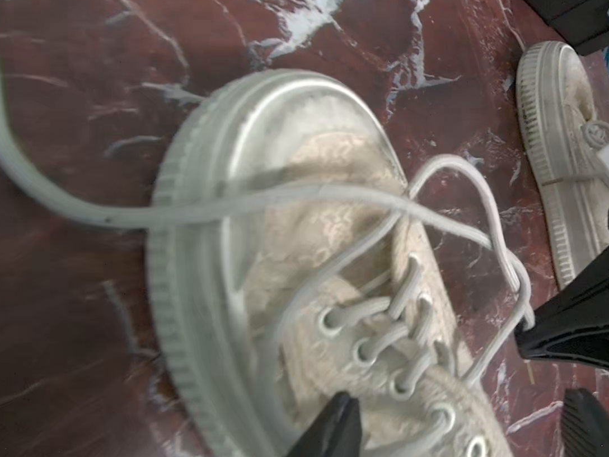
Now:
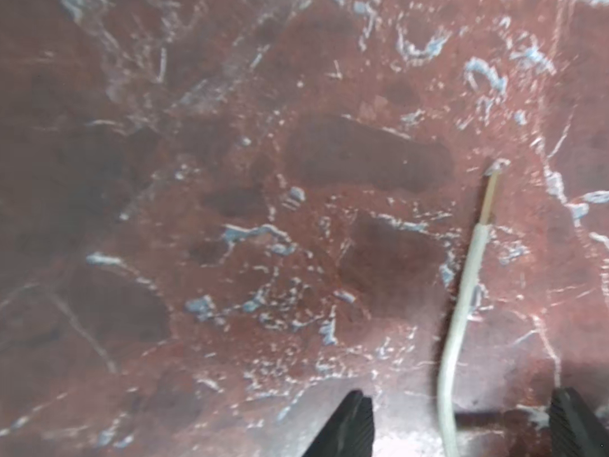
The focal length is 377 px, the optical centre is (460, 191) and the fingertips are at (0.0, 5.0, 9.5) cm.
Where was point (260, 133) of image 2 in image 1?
out of view
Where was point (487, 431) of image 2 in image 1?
[113, 109]
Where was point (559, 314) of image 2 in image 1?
out of view
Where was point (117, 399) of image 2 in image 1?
out of view
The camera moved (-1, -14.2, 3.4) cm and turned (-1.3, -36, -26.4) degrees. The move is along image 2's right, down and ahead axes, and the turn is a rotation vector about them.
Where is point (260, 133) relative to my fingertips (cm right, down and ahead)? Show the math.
Match in image 1: out of view, so can't triangulate
Depth by eye ≈ 11.5 cm
Right of the camera = (x - centre x) · depth / focal length = (260 - 460) · 11.5 / 377 = -6.1 cm
Down from the camera = (y - centre y) · depth / focal length = (133 - 191) · 11.5 / 377 = -1.8 cm
Offset = (right, down, depth) - fingertips = (-6.1, -1.8, 11.5) - (0.0, 5.0, 9.5) = (-6.1, -6.8, 2.0) cm
Is that point where the fingertips would close? no
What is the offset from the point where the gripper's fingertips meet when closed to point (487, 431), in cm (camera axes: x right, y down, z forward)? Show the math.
Match in image 1: (113, 109)
Lens distortion: small
With the camera's turn undone = (113, 109) rotated by (1.3, 36, 26.4) degrees = (462, 55)
Disparity in y = 55 - 431 = -376 px
Pixels from centre = 55 - 191 = -136 px
Depth = (focal length · move down - pixels from centre · move ahead) / disparity = (377 · (-14.2) - (-136) · 3.4) / (-376) = (-5353.4 - (-462.4)) / (-376) = -4891 / (-376) = 13.0 cm
Right of the camera ≈ 0.9 cm
Down from the camera ≈ 7.7 cm
Offset = (right, down, depth) - fingertips = (0.9, 7.7, 13.0) - (0.0, 5.0, 9.5) = (0.9, 2.7, 3.5) cm
Is that point where the fingertips would close? no
